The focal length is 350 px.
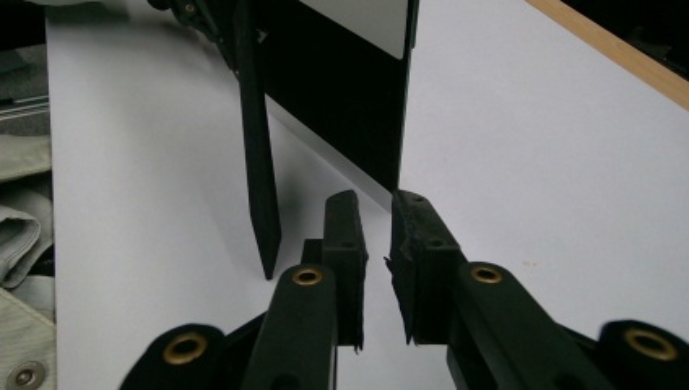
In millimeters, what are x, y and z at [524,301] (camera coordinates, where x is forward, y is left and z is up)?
(62, -32, -19)

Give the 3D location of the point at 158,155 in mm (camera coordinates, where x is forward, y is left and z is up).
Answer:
(249, 131, 28)

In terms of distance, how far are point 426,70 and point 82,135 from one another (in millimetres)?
288

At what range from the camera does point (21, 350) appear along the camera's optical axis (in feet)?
0.680

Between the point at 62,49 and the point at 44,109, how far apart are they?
1.159 metres

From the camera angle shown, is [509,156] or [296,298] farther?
[509,156]

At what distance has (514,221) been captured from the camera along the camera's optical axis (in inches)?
9.49

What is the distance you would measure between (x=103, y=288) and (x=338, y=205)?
16.8 centimetres

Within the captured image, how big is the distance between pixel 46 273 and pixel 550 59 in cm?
48.4

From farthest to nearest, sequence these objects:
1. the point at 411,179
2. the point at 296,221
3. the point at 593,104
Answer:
the point at 593,104 → the point at 411,179 → the point at 296,221

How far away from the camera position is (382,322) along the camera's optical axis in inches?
7.68

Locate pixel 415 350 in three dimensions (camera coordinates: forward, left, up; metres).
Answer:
(0.188, -0.038, -0.083)

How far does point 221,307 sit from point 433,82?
257 millimetres

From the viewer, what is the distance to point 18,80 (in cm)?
123.3

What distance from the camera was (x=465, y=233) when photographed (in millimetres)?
233

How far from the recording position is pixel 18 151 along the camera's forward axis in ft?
1.000

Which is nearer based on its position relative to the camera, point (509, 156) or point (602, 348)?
point (602, 348)

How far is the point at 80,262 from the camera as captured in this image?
20.1cm

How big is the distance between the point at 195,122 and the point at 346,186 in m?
0.127

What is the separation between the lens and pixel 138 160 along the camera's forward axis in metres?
0.245

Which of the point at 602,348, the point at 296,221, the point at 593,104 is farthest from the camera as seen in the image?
the point at 593,104

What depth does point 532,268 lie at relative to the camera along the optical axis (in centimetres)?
22.2

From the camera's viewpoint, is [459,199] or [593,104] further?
[593,104]
